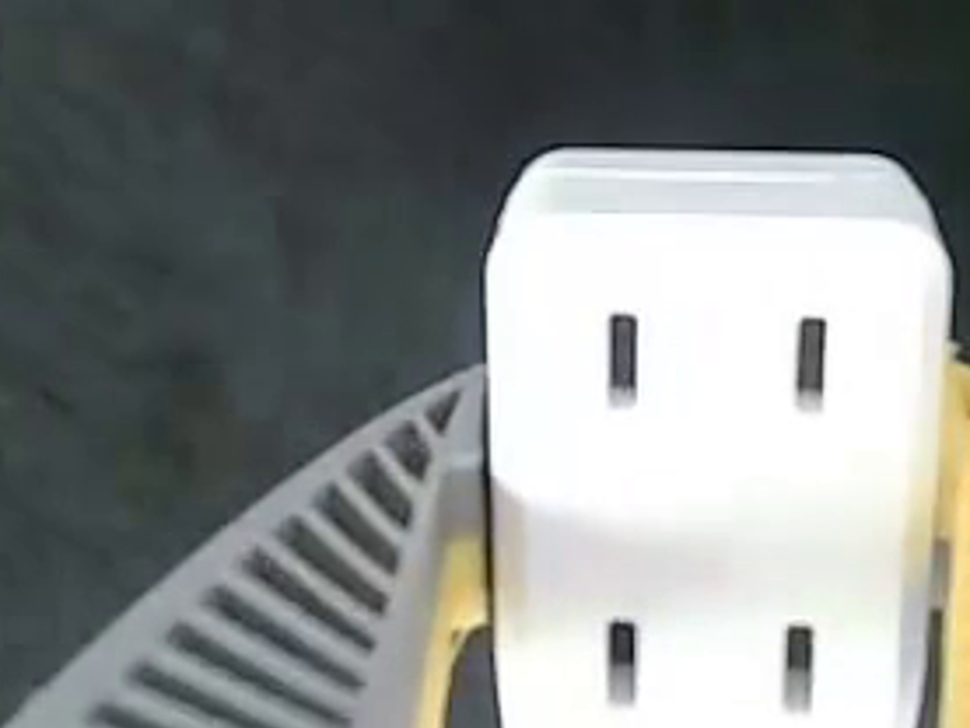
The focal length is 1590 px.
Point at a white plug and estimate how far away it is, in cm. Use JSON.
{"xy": [719, 327], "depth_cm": 10.9}
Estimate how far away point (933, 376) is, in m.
0.110
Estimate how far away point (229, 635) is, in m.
0.095
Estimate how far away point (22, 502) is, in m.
0.151
